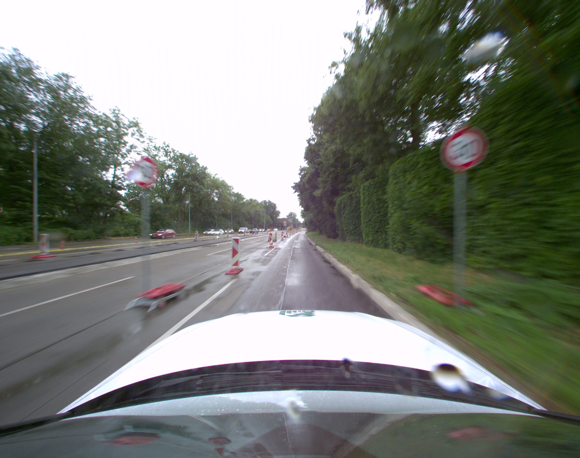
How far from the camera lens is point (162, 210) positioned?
3798 cm

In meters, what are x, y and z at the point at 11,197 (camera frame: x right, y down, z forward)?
(-27.44, -2.90, 21.04)

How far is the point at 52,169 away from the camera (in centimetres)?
2129

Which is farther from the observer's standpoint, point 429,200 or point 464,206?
point 429,200

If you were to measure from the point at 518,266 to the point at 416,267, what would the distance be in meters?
2.12

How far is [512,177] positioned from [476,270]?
8.42ft

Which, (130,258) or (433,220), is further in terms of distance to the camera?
(130,258)

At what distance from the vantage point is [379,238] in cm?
1358

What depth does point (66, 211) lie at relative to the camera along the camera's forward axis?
1173 inches

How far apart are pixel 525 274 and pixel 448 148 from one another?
3721mm

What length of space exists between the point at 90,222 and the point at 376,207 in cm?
3327

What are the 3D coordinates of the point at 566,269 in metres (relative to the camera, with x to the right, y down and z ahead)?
(5.18, 0.79, 4.13)

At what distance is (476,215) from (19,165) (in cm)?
3367

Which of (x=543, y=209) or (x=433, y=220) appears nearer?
(x=543, y=209)

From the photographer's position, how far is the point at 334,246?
1403cm

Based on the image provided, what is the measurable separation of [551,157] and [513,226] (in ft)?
4.65

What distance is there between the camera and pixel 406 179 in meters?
9.42

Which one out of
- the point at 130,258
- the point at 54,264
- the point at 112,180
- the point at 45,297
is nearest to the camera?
the point at 45,297

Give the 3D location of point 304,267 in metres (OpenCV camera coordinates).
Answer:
(0.42, 1.53, 8.53)

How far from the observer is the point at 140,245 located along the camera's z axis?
1985cm

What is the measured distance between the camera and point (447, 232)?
7.97m

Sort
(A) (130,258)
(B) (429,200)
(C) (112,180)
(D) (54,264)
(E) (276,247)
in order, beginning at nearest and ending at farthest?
1. (B) (429,200)
2. (D) (54,264)
3. (A) (130,258)
4. (E) (276,247)
5. (C) (112,180)

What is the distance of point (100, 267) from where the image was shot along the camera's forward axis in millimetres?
9064
